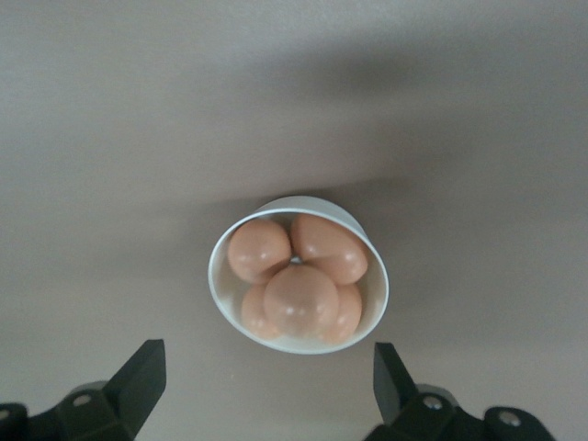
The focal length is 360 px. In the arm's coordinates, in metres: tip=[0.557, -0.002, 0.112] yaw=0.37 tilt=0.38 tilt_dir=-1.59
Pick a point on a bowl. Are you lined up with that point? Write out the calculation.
Bowl: at (378, 294)
Going straight down, the gripper lands at: (294, 268)
Offset right in the image ≈ 0.054 m
Offset up in the image ≈ -0.025 m
Image right, in the arm's axes = (cos(yaw), sin(yaw)) = (cos(0.37), sin(0.37)) = (0.932, 0.362)
Image up, in the arm's axes = (-sin(yaw), cos(yaw)) = (-0.362, 0.932)
Move = offset right × image right + offset up × image up = 0.054 × (0.932, 0.362) + (-0.025) × (-0.362, 0.932) = (0.059, -0.004) m
New position = tip + move = (0.557, -0.002) + (0.059, -0.004) = (0.616, -0.006) m
Length of the move = √(0.059² + (-0.004)²) = 0.059 m
Lined up (within 0.02 m)? 0.059 ≥ 0.02, so no
